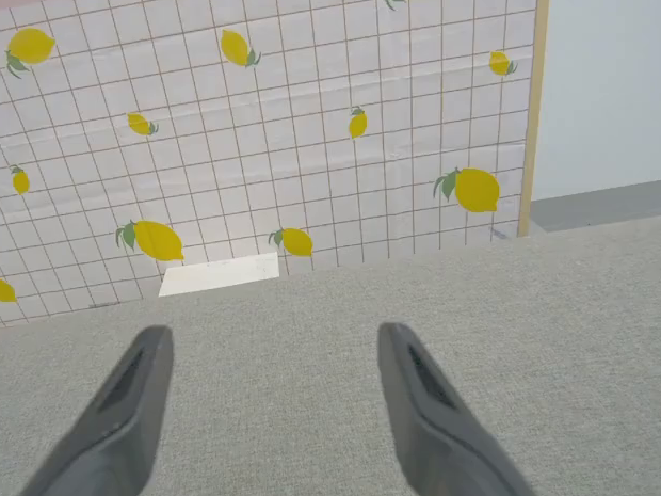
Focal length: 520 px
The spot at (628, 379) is 0 cm above the work surface.
